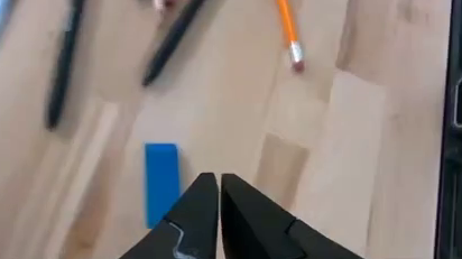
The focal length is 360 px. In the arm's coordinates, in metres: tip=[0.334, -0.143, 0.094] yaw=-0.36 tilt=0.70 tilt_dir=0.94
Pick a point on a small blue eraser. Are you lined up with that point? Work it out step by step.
Small blue eraser: pixel (162, 182)
Where the gripper would land, going straight down: (167, 221)
Offset right in the image ≈ -0.005 m
Offset up in the image ≈ 0.023 m
Image right, in the arm's axes = (cos(yaw), sin(yaw)) = (cos(-0.36), sin(-0.36)) = (0.936, -0.352)
Image up, in the arm's axes = (-sin(yaw), cos(yaw)) = (0.352, 0.936)
Move = offset right × image right + offset up × image up = -0.005 × (0.936, -0.352) + 0.023 × (0.352, 0.936) = (0.003, 0.023) m
New position = tip + move = (0.334, -0.143) + (0.003, 0.023) = (0.337, -0.120) m
Distance to move = √(0.003² + 0.023²) = 0.023 m
Lined up (within 0.02 m)? 0.023 ≥ 0.02, so no
